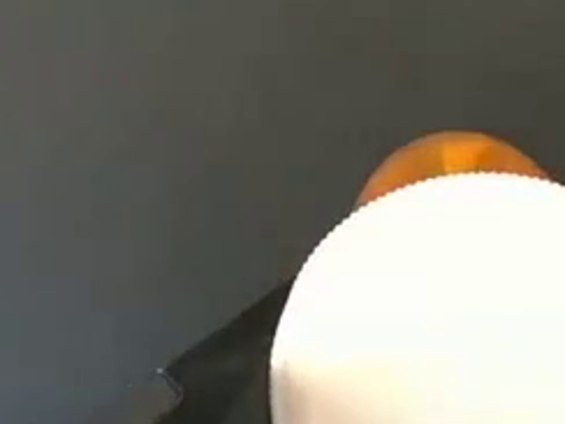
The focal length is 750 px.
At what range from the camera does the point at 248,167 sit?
18.6cm

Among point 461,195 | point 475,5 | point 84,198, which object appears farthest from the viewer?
point 84,198

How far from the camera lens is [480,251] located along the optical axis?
68 millimetres

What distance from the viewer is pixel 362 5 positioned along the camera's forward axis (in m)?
0.175

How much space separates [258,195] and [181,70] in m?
0.035

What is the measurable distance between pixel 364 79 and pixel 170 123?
0.159 feet

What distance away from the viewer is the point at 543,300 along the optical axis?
2.66 inches

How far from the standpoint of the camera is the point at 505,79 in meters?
0.172

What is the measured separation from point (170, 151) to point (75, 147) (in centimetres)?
2.4

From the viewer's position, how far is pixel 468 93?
0.174m

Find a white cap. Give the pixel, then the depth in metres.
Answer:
[487,383], 0.071 metres

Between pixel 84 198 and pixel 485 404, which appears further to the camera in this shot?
pixel 84 198

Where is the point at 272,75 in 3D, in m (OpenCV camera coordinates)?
(-0.002, -0.033, 0.181)

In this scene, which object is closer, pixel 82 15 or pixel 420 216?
pixel 420 216

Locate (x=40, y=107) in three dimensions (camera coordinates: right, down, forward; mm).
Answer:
(-58, -26, 193)

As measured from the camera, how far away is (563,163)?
0.172 m

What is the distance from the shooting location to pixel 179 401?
7.2cm
